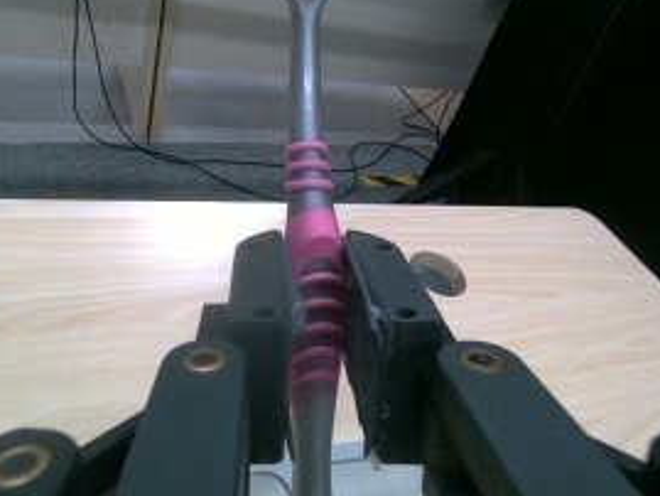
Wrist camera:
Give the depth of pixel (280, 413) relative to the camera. Around 7.8 cm
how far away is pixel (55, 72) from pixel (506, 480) Around 175.3 cm
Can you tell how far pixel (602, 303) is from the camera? Around 50.1 cm
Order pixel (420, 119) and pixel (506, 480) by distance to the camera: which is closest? Pixel (506, 480)
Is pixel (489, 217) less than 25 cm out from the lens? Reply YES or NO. NO
